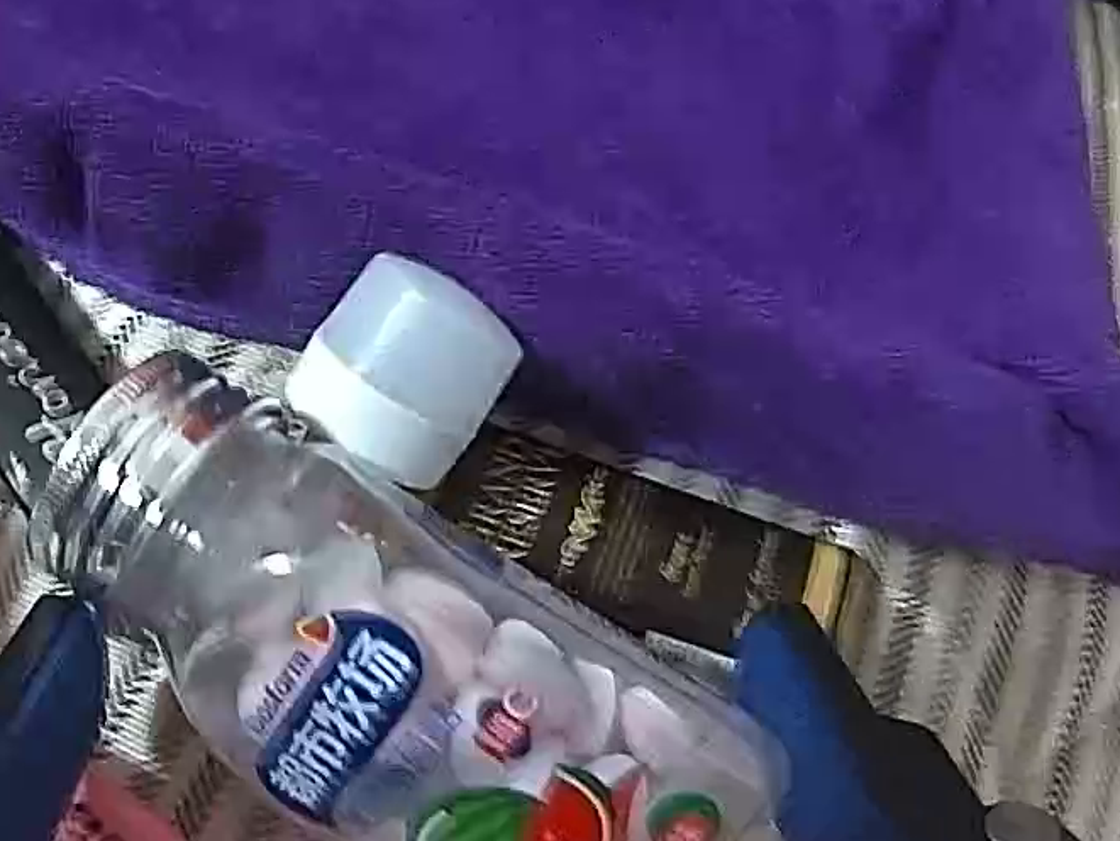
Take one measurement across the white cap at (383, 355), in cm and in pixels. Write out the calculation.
Actual span ≈ 2.2 cm
Edges: (329, 314), (479, 428)
Apparent span = √((479 − 329)² + (428 − 314)²) = 188 px
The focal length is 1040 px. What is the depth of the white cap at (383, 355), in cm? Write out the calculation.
Depth = focal length × actual span / apparent span = 1040 × 2.2 / 188 = 12.2 cm
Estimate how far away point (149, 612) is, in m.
0.103
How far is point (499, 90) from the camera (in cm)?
18.8
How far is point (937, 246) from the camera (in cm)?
16.2
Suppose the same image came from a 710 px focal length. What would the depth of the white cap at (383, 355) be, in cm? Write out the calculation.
Depth = focal length × actual span / apparent span = 710 × 2.2 / 188 = 8.3 cm
